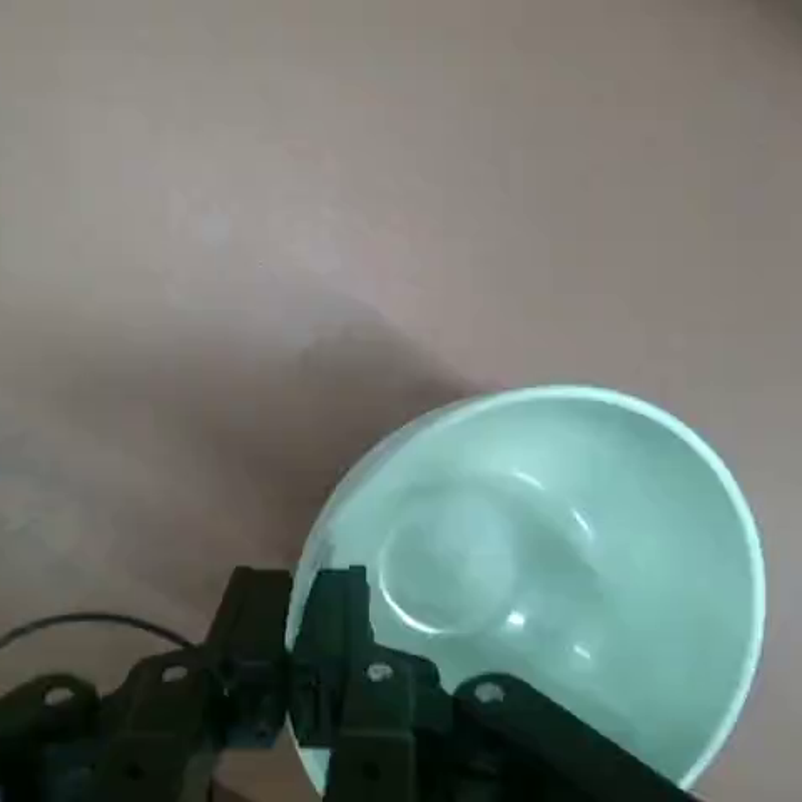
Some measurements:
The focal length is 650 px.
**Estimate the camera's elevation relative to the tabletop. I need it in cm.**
22.3cm.

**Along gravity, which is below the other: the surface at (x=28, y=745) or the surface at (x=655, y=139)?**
The surface at (x=655, y=139).

